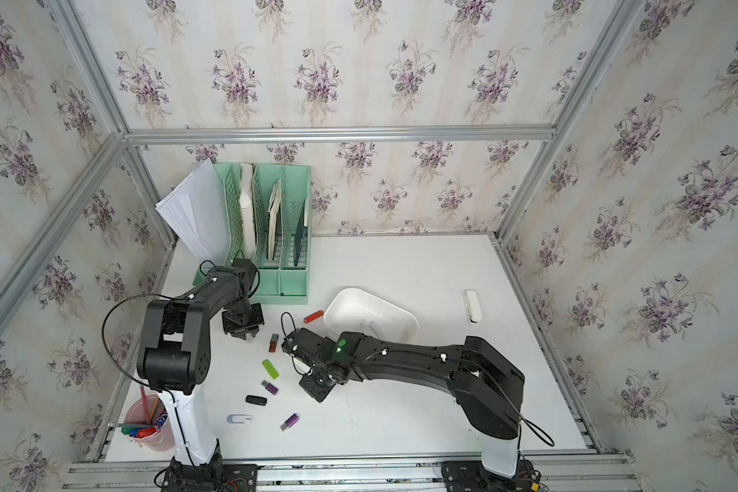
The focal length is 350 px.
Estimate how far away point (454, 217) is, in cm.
124.2
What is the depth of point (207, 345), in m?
0.563
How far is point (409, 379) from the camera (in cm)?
54.1
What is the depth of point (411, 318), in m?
0.947
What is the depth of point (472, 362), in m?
0.531
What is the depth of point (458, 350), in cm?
50.7
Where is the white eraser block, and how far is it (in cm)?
(473, 304), 101.0 cm
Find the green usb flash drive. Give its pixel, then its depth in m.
(271, 370), 0.912 m
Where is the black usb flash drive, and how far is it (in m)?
(261, 401), 0.862 m
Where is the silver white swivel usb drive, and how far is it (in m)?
(240, 419), 0.826 m
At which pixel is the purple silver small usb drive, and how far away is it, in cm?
(270, 387), 88.5 cm
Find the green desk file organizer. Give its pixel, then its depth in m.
(267, 223), 1.028 m
